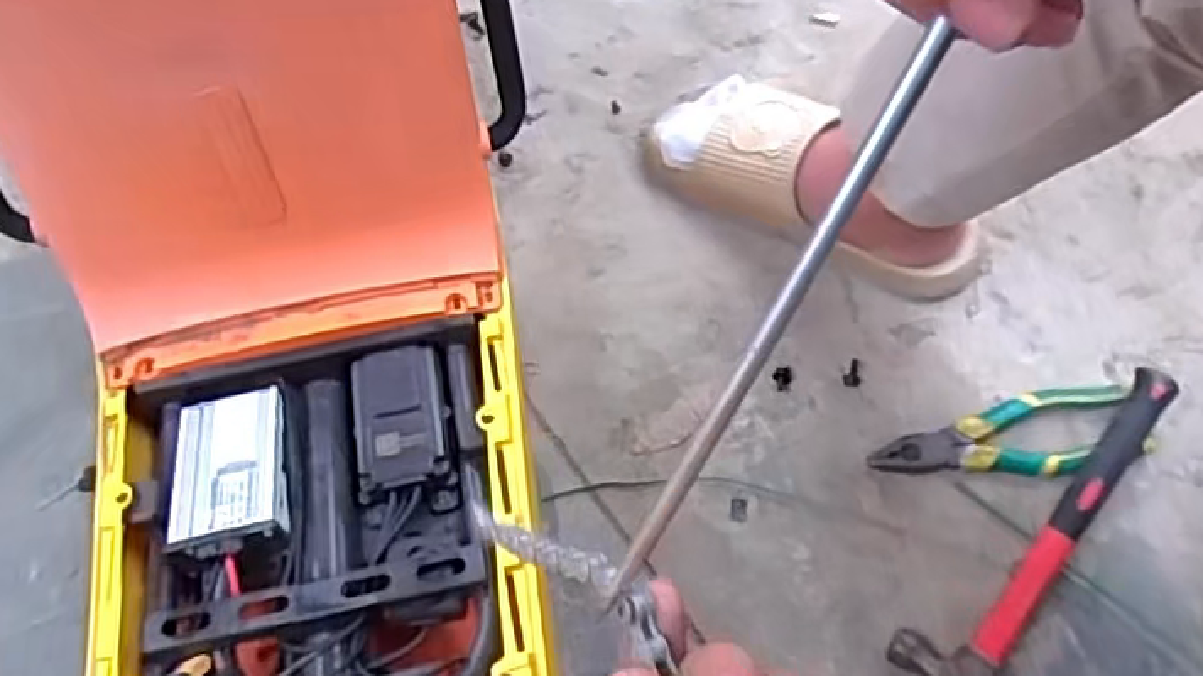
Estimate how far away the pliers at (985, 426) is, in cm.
73.7
